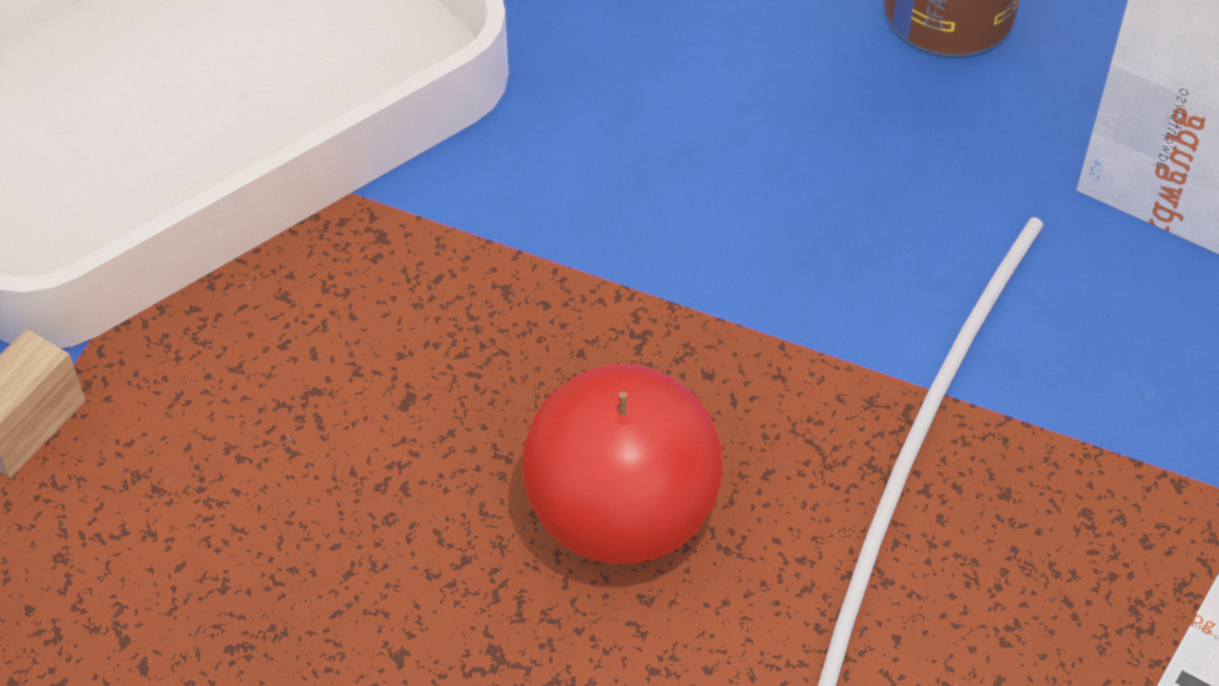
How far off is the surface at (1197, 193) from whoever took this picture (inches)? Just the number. 31.0
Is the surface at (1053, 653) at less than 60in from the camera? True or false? true
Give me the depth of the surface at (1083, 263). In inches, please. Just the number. 31.5
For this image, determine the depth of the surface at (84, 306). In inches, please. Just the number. 30.1
